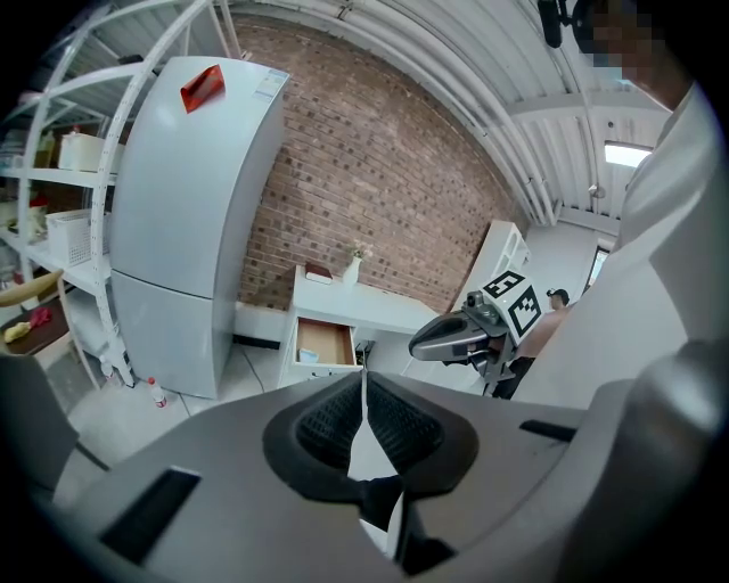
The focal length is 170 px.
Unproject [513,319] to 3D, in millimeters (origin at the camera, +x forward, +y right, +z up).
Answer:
(190, 196, -45)

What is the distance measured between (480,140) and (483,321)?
242.7 cm

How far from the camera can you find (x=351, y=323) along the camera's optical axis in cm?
92.4

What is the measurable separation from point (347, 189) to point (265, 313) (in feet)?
4.04

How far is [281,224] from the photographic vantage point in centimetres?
117.0

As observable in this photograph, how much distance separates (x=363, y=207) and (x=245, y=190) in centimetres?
92.5

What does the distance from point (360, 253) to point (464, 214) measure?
4.609 ft

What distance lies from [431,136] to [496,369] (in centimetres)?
194.1

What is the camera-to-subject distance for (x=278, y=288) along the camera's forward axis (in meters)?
1.34

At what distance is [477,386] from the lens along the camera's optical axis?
2.17 metres

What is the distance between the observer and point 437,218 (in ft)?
5.48

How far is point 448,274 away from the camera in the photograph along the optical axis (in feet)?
6.70

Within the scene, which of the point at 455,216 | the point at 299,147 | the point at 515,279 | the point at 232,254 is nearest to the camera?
the point at 515,279

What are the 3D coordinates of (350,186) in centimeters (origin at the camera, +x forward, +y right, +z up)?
(124.7, -14.0, 79.2)

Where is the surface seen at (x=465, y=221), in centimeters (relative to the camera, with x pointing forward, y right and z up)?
(182.9, 116.1, 77.4)

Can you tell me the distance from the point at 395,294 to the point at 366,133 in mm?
1502

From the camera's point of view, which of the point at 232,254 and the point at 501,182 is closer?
the point at 232,254

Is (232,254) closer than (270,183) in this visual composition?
Yes

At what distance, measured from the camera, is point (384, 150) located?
1.22 metres

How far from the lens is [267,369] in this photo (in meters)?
1.23

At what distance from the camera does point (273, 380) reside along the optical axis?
3.817 feet

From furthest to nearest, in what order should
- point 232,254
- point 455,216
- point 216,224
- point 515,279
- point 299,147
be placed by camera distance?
1. point 455,216
2. point 299,147
3. point 232,254
4. point 216,224
5. point 515,279

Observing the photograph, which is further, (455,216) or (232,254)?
(455,216)
